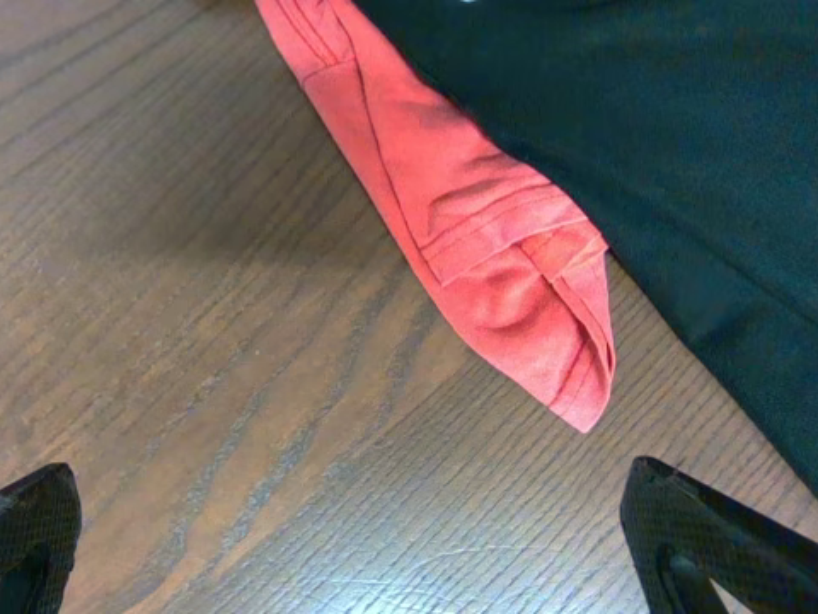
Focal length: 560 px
TCP correction for the coral-red garment @ [500, 244]:
0.058 metres right and 0.004 metres up
TCP lateral offset to the black garment @ [697, 110]:
0.144 metres right
the black garment @ [697, 110] up/down from approach axis (gripper frame):
0.050 metres up
remaining fingertip advance to the black garment @ [697, 110]:
0.169 metres
